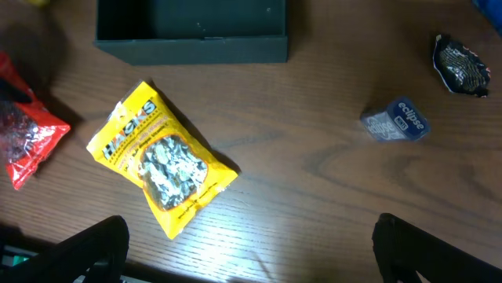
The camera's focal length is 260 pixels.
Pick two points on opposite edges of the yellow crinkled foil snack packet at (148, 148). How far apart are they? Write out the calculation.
Actual size ≈ 16.4 cm
Opposite edges: (113, 112), (203, 206)
Size in the image = √((203 - 113)² + (206 - 112)²) = 130 px
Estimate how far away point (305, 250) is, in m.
0.305
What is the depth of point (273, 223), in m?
0.311
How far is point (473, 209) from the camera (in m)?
0.282
